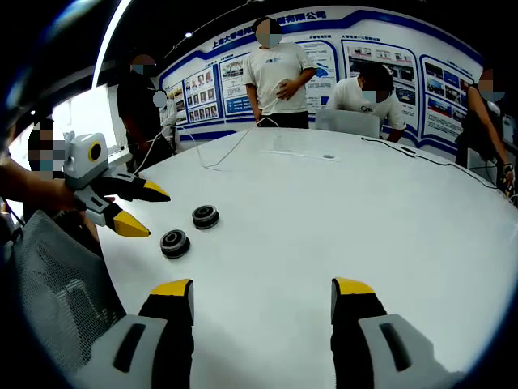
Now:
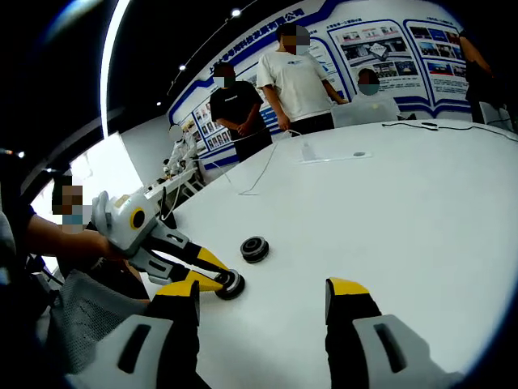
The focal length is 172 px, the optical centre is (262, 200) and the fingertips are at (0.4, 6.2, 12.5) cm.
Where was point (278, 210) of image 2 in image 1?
[236, 187]
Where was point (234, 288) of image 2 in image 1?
[178, 247]
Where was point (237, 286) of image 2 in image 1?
[181, 247]
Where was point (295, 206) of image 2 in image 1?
[253, 187]
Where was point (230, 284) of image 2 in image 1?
[175, 243]
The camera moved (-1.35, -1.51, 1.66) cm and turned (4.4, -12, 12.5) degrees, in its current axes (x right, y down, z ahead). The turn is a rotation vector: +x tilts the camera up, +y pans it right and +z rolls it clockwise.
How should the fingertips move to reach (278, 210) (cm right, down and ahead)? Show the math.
In image 1: (236, 187)
Lens distortion: small
With the camera's turn undone = (236, 187) rotated by (-4.4, 12, -12.5) degrees = (271, 202)
Shift in y = 202 - 210 = -8 px, too small to triangulate
Estimated depth ≈ 35.6 cm
Right of the camera = (x - centre x) * depth / focal length = (278 - 262) * 35.6 / 172 = 3.3 cm
Down from the camera = (y - centre y) * depth / focal length = (210 - 200) * 35.6 / 172 = 2.1 cm
Offset = (right, down, depth) - fingertips = (3.3, 2.1, 35.6) - (0.4, 6.2, 12.5) = (2.9, -4.1, 23.1) cm
Would closing now pinch that exact spot? no
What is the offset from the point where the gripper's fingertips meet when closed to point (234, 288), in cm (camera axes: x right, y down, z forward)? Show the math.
In image 1: (178, 247)
Lens distortion: too large to triangulate
Estimated depth ≈ 19.0 cm
Right of the camera ≈ -3.5 cm
Down from the camera ≈ 10.7 cm
Offset = (right, down, depth) - fingertips = (-3.5, 10.7, 19.0) - (0.4, 6.2, 12.5) = (-3.9, 4.5, 6.5) cm
Would closing now pinch that exact spot? no
